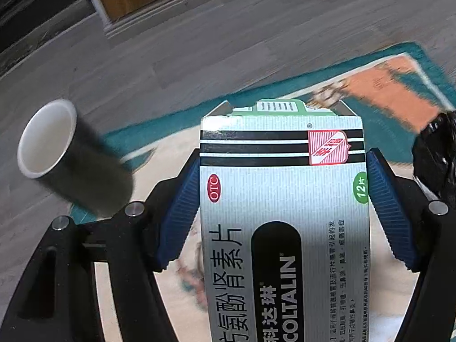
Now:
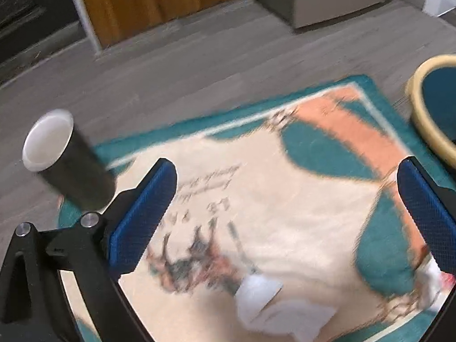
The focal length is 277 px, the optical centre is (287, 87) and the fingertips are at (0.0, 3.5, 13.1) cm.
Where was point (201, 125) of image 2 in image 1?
[237, 103]
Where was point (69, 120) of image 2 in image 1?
[71, 112]
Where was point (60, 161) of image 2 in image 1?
[61, 162]
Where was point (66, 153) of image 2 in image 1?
[69, 153]
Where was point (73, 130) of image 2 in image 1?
[77, 123]
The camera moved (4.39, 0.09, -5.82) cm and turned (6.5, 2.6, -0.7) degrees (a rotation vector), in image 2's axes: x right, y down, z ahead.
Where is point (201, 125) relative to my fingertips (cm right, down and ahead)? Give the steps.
Match in image 1: (237, 103)
Lens distortion: too large to triangulate
Depth by eye ≈ 36.8 cm
Right of the camera ≈ -11.8 cm
Down from the camera ≈ 5.3 cm
From the fingertips = (right, down, depth) − fingertips = (-11.8, 5.3, 36.8) − (0.0, 3.5, 13.1) = (-11.8, 1.8, 23.7) cm
Between the fingers? no
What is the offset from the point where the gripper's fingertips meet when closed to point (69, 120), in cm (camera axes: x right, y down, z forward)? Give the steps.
Match in image 1: (71, 112)
Lens distortion: too large to triangulate
Depth by eye ≈ 23.2 cm
Right of the camera ≈ -23.9 cm
Down from the camera ≈ 3.7 cm
From the fingertips = (right, down, depth) − fingertips = (-23.9, 3.7, 23.2) − (0.0, 3.5, 13.1) = (-23.9, 0.2, 10.1) cm
Between the fingers? no
